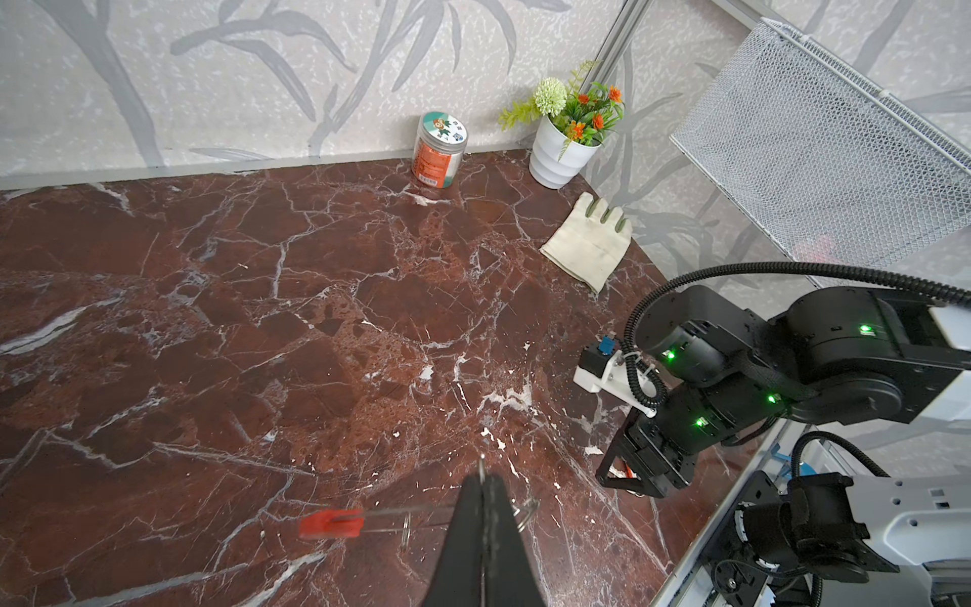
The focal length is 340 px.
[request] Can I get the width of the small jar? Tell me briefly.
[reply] Best guess: 7.9 centimeters.
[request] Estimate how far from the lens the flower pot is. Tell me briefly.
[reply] Around 69.8 centimeters.
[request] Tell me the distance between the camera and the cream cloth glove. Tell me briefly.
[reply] Maybe 67.6 centimeters.
